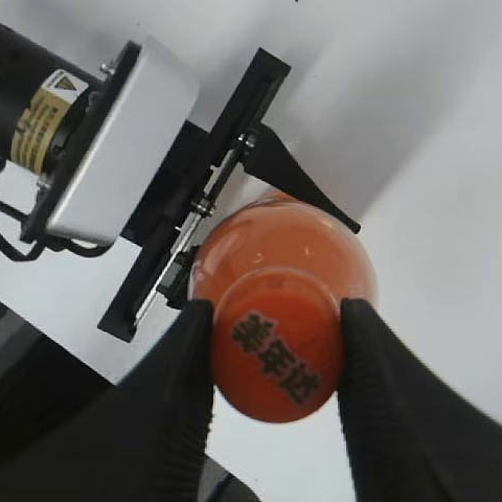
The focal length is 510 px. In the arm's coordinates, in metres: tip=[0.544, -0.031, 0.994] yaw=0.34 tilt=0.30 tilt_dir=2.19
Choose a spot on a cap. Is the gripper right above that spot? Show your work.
Cap: pixel (279, 340)
Spot straight below the gripper: (278, 339)
Offset right in the picture ~ 0.002 m
Offset up in the picture ~ 0.005 m
Picture right, in the arm's axes = (cos(yaw), sin(yaw)) = (cos(0.34), sin(0.34)) = (0.943, 0.333)
Picture up, in the arm's axes = (-sin(yaw), cos(yaw)) = (-0.333, 0.943)
Move = offset right * picture right + offset up * picture up = 0.002 * (0.943, 0.333) + 0.005 * (-0.333, 0.943) = (0.000, 0.005) m
Target = tip + move = (0.544, -0.031) + (0.000, 0.005) = (0.544, -0.026) m
Length of the move = sqrt(0.000**2 + 0.005**2) = 0.005 m
Lined up (within 0.02 m)? 0.005 < 0.02, so yes
